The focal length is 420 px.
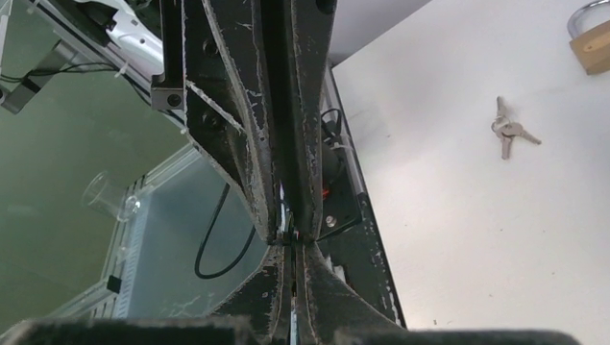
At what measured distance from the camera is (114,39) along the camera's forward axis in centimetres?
47.3

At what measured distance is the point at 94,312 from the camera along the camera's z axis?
0.749m

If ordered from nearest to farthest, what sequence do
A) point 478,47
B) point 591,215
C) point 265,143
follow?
point 265,143
point 591,215
point 478,47

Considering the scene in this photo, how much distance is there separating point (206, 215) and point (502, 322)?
1.649 feet

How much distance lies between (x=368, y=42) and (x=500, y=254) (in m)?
0.515

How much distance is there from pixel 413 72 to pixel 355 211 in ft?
0.764

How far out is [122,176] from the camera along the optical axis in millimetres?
1006

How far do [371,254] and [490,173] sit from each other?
15.1 cm

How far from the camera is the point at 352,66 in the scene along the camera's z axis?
0.707 m

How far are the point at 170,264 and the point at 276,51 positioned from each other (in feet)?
2.063

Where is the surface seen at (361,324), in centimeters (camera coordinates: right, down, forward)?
(1.0, 2.7, 7.2)

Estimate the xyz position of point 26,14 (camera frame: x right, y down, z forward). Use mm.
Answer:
(-436, -246, 649)

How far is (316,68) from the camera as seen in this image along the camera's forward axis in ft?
0.454

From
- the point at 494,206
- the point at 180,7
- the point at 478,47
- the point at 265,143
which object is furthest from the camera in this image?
the point at 478,47

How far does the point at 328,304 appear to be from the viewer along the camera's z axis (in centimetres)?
8.3

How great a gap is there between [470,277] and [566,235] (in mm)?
87

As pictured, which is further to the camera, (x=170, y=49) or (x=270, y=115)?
(x=170, y=49)

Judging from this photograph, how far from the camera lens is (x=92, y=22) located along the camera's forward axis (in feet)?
1.546

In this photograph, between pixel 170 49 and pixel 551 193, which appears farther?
pixel 551 193

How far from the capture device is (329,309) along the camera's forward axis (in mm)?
79

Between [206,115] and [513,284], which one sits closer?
[206,115]

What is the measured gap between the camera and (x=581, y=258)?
1.096 ft

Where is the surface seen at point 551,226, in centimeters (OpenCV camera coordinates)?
(21.7, 4.8, 36.3)
